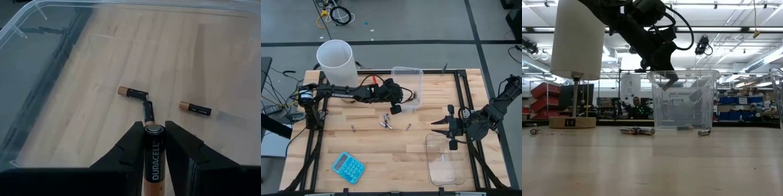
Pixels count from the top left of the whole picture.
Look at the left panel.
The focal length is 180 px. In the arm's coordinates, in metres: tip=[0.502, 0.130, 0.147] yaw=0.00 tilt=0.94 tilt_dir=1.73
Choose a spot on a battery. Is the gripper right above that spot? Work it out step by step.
Battery: pixel (154, 155)
Where the gripper would land: (151, 130)
Offset right in the picture: about 0.002 m
Offset up in the picture: about -0.017 m
Picture right, in the arm's axes = (cos(yaw), sin(yaw)) = (cos(0.00), sin(0.00)) = (1.000, 0.000)
Picture up, in the arm's axes = (-sin(yaw), cos(yaw)) = (0.000, 1.000)
Move = offset right * picture right + offset up * picture up = 0.002 * (1.000, 0.000) + (-0.017) * (0.000, 1.000) = (0.002, -0.017) m
Goal = tip + move = (0.502, 0.130) + (0.002, -0.017) = (0.504, 0.113) m
Length of the move = sqrt(0.002^2 + (-0.017)^2) = 0.017 m
Lined up (within 0.02 m)? 0.017 < 0.02, so yes
